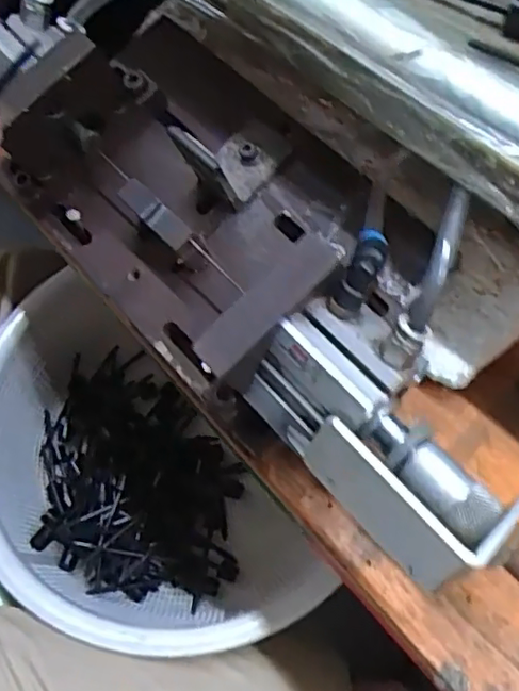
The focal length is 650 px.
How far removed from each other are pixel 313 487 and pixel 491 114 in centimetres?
19.6

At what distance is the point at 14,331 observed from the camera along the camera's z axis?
0.593 metres

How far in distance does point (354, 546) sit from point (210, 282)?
15.5 cm

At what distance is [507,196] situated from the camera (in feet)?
0.858

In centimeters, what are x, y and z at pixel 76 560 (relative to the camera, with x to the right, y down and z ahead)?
(-15.3, 18.0, 56.4)

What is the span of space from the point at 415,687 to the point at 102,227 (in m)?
0.818

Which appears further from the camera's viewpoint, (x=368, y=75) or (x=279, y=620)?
(x=279, y=620)

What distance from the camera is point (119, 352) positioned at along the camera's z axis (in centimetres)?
69.3

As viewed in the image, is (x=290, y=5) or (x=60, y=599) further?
(x=60, y=599)

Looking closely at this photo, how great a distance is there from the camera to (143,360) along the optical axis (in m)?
0.679

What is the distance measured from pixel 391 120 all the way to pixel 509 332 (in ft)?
0.428

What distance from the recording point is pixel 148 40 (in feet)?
1.318

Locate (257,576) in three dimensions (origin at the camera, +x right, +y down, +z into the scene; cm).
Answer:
(-0.2, 20.5, 59.3)

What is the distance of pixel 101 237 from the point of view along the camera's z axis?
0.378m

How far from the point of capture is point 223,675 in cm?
47.9

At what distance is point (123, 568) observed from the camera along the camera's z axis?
56.4 cm

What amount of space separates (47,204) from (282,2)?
18.8 centimetres

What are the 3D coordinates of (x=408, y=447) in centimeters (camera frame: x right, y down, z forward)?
(6.3, 4.3, 27.6)

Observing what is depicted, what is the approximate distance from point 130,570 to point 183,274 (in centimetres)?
31.4

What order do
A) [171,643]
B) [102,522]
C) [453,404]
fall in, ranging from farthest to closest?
[102,522] → [171,643] → [453,404]

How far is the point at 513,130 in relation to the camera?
256mm

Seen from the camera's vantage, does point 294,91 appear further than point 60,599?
No

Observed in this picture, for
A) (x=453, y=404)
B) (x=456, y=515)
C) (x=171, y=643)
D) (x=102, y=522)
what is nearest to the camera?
(x=456, y=515)
